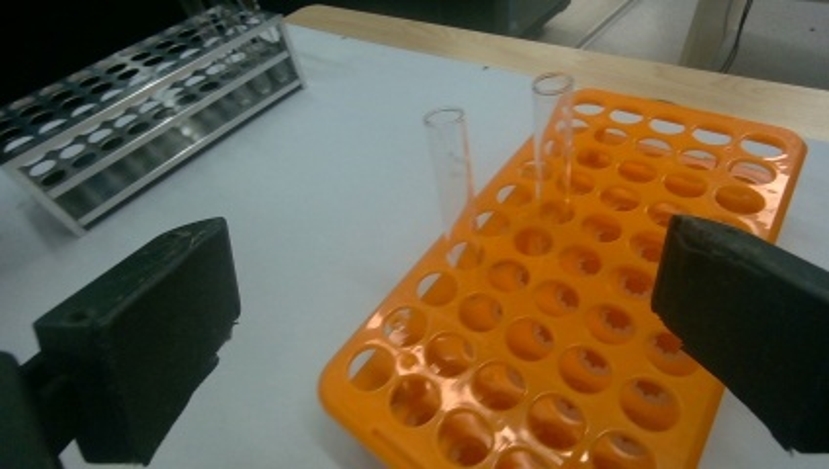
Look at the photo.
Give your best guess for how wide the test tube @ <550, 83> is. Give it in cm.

1.6 cm

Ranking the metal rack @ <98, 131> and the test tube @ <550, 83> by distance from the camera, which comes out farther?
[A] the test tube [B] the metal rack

[B] the metal rack

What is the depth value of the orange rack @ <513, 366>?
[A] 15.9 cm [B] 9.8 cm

[A] 15.9 cm

